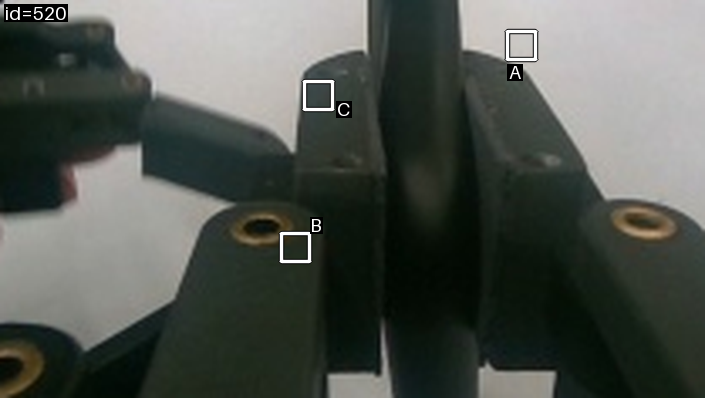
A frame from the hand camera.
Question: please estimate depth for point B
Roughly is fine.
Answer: ~73 millimeters

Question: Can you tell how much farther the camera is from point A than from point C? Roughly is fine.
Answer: ~189 millimeters

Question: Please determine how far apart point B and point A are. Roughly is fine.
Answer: ~237 millimeters

